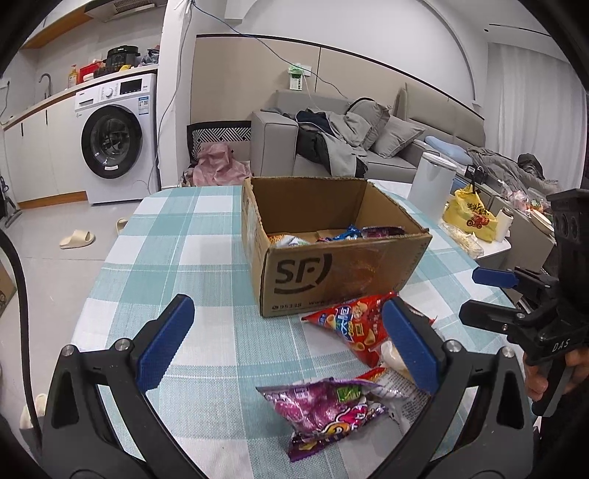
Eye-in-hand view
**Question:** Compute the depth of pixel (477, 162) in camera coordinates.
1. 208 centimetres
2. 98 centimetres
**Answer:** 1. 208 centimetres

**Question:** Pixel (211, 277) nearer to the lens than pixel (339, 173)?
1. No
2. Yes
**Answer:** 2. Yes

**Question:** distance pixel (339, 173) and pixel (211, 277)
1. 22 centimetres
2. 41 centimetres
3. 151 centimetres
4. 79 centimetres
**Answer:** 3. 151 centimetres

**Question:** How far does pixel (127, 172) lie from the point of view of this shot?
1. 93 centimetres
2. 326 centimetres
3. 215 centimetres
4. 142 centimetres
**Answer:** 4. 142 centimetres

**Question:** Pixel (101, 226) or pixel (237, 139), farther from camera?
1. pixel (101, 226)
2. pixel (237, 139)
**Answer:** 2. pixel (237, 139)

